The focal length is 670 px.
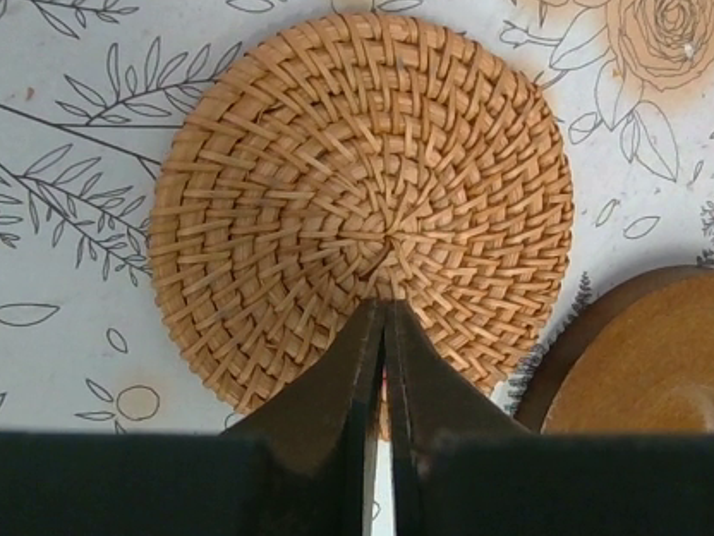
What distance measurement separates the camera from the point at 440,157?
5.77 inches

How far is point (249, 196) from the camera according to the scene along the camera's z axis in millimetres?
137

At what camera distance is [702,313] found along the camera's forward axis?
179 mm

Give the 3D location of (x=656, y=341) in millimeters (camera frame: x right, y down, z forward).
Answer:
(81, 20, 177)

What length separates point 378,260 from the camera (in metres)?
0.15

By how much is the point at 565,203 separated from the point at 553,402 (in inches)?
1.99

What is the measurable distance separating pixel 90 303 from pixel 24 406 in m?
0.02

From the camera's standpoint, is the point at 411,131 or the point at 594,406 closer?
the point at 411,131

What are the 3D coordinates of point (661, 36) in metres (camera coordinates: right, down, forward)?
(0.080, -0.061, 0.167)

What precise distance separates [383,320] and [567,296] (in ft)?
0.22

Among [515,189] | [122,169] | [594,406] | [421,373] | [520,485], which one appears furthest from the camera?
[594,406]

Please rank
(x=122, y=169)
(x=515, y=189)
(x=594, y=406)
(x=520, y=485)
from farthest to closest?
(x=594, y=406) → (x=515, y=189) → (x=122, y=169) → (x=520, y=485)

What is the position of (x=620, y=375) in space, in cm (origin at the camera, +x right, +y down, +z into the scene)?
(7.0, 2.9, 17.6)

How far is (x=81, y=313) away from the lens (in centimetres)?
13.7

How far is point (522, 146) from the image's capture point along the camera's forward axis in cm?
15.3

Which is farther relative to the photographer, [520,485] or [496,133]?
[496,133]

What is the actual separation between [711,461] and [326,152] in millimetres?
114

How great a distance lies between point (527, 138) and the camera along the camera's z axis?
15.3 centimetres

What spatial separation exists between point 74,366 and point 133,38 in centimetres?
6.6

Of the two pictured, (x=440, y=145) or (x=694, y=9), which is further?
(x=694, y=9)

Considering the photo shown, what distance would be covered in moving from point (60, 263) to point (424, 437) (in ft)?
0.29

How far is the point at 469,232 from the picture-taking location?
15.3 cm

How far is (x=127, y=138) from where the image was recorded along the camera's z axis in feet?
0.43
